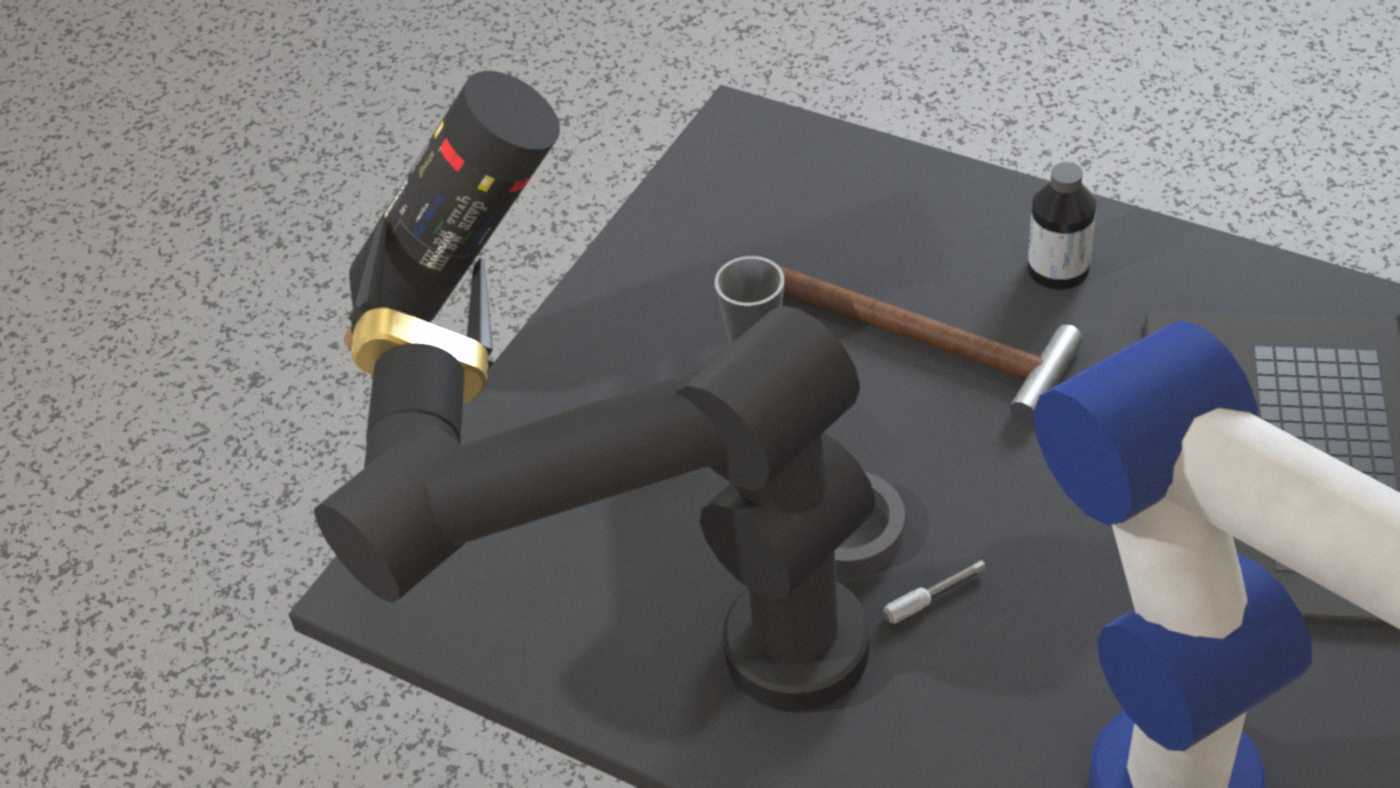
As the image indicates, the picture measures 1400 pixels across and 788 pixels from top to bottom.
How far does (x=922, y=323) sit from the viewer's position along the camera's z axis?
1844 mm

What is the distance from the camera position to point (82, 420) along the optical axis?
2.842 metres

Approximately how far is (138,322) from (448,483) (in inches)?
67.86

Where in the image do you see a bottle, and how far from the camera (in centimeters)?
[458,192], 157.4 centimeters

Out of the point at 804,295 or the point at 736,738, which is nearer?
the point at 736,738

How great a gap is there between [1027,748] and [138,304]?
189.9 centimetres

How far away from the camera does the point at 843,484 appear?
1.462 meters

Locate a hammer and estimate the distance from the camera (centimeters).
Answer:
(949, 338), 183.1 centimeters

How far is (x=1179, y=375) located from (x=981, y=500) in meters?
0.486

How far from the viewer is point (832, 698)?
62.45 inches

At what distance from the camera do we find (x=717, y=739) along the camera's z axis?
5.185 feet

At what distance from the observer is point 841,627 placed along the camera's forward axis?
63.13 inches

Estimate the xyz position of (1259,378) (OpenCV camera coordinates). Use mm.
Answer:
(523, -14, 1781)

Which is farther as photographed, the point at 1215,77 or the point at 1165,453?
the point at 1215,77

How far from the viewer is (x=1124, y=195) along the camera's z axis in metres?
2.994

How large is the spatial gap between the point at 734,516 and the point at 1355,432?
2.102 ft

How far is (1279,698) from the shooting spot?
5.137ft

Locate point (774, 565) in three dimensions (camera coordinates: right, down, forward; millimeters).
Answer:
(56, 130, 1443)

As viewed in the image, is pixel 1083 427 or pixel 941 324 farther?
pixel 941 324
